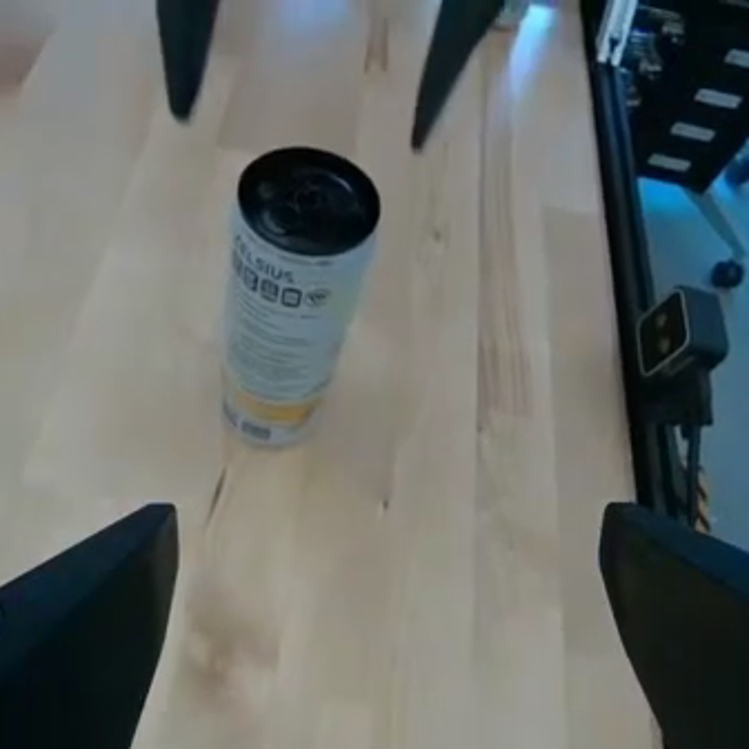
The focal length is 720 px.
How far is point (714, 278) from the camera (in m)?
1.681
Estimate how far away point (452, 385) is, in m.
0.427
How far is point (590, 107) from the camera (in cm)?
58.2
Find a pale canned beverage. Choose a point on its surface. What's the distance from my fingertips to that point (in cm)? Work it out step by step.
Where the fingertips would meet: pixel (382, 533), depth ≈ 11.0 cm
Pale canned beverage: pixel (305, 196), depth ≈ 26.9 cm
Ahead = object depth - fingertip depth = 26.9 - 11.0 = 15.9 cm
Right of the fingertips ≈ -1.4 cm
Down from the fingertips ≈ -9.8 cm
Straight-line distance = √(ahead² + right² + down²) = √(15.9² + (-1.4)² + (-9.8)²) = 18.7 cm
